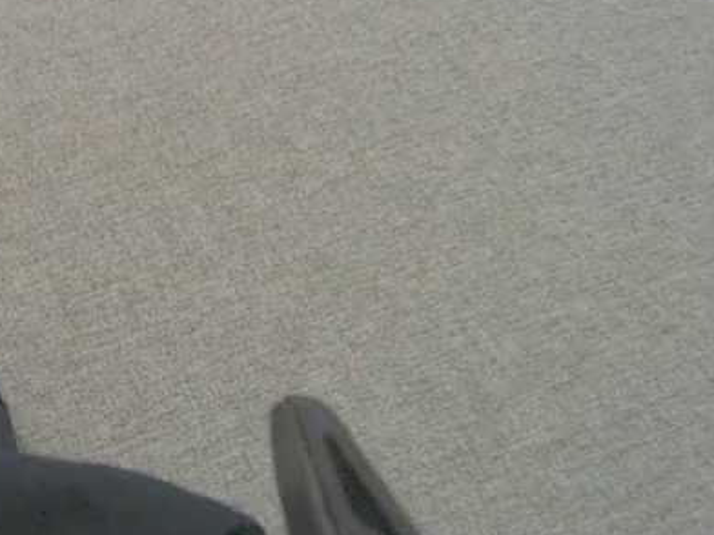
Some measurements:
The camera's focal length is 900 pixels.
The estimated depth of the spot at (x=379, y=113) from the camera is 26.8 cm.
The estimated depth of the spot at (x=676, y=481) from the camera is 21.9 cm.
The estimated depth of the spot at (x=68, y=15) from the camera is 28.1 cm.
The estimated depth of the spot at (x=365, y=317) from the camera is 22.7 cm.
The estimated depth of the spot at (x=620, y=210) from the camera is 26.2 cm.
